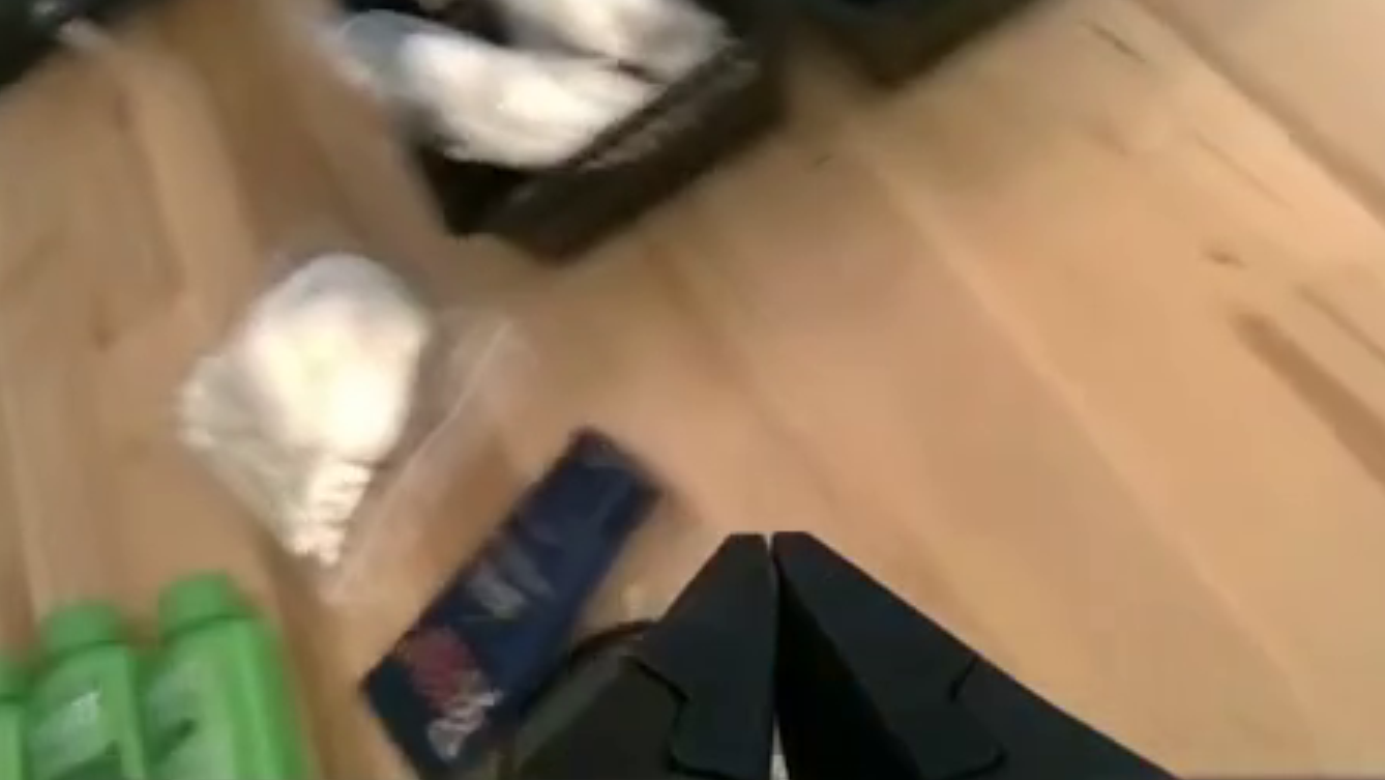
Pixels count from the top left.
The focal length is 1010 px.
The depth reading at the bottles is 28 centimeters.
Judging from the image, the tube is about 10 centimeters long.
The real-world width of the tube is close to 4 centimeters.
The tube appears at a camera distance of 26 centimeters.
